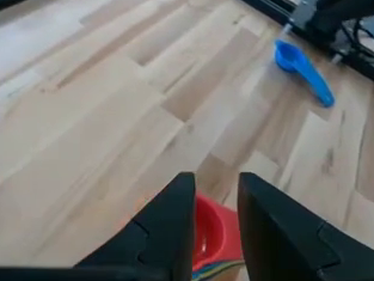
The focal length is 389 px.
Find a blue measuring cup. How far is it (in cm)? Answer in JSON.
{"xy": [302, 72], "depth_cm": 61.9}
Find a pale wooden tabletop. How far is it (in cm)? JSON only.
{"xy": [99, 61], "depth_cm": 49.2}
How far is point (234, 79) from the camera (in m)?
0.568
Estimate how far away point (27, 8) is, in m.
0.512
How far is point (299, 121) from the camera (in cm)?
55.6
